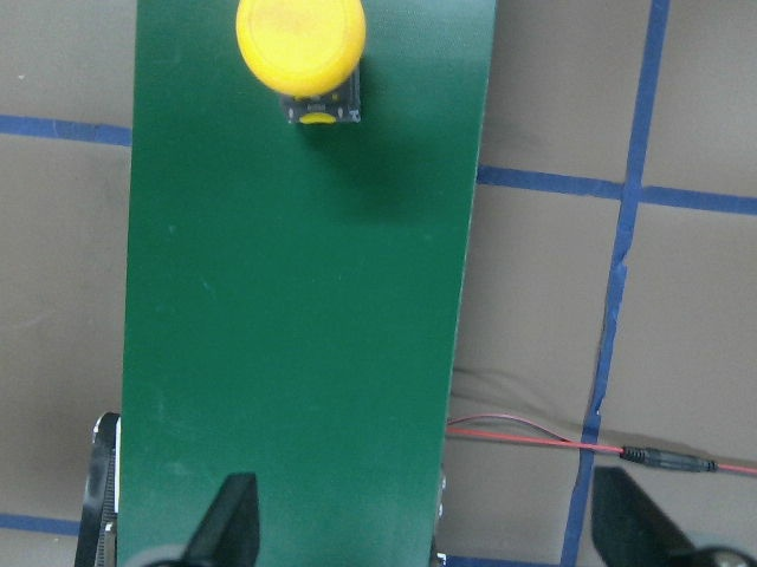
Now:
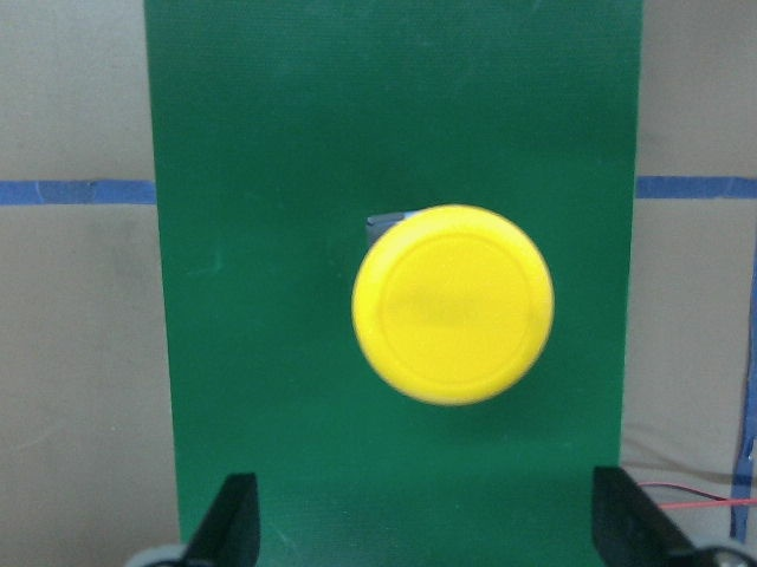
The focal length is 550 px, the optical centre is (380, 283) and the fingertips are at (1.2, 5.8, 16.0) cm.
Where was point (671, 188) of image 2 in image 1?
[548, 183]
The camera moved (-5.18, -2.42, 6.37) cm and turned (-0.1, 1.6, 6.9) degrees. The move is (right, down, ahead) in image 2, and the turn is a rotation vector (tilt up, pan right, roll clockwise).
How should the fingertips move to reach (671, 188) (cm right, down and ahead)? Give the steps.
Match in image 1: (548, 183)
Lens distortion: small
Without the rotation = (548, 183) rotated by (0.1, -1.6, -6.9) degrees = (518, 164)
Parallax in x = 518 − 671 = -153 px
Pixels from centre = 518 − 380 = 138 px
Depth = (focal length × move right − pixels from centre × move ahead) ÷ parallax = (550 × (-5.18) − 138 × 6.37) ÷ (-153) = (-2849 − 879.06) ÷ (-153) = -3728.06 ÷ (-153) = 24.4 cm
Right of the camera = (x − centre x) × depth ÷ focal length = (671 − 380) × 24.4 ÷ 550 = 12.9 cm
Down from the camera = (y − centre y) × depth ÷ focal length = (188 − 283) × 24.4 ÷ 550 = -4.2 cm
From the fingertips = (right, down, depth) − fingertips = (12.9, -4.2, 24.4) − (1.2, 5.8, 16.0) = (11.7, -10.0, 8.4) cm
Between the fingers? no
